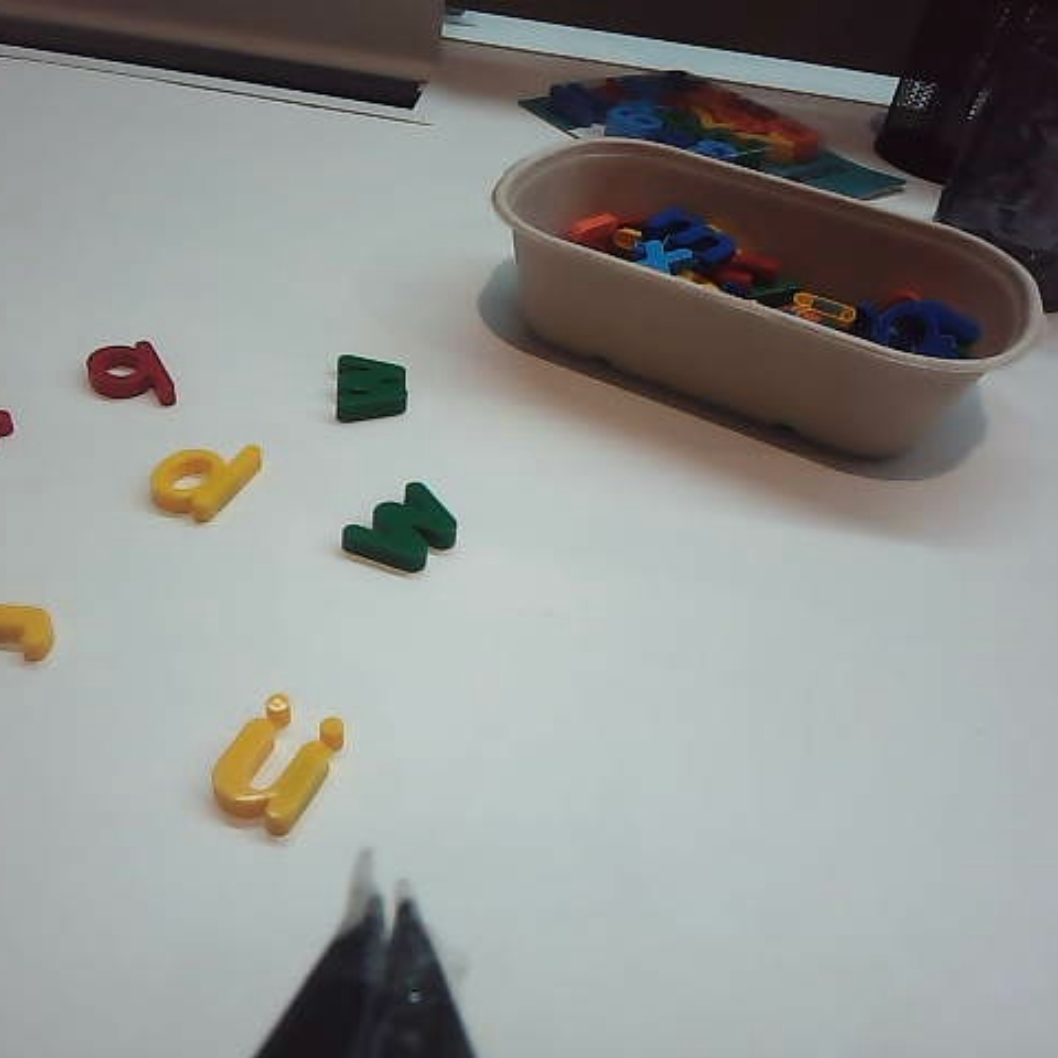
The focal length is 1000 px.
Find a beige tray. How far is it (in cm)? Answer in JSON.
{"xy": [730, 353], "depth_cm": 32.7}
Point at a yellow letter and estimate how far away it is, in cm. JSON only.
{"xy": [274, 768], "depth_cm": 22.3}
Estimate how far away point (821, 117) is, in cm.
60.9
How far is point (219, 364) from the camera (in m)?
0.34
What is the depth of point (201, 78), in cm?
54.7
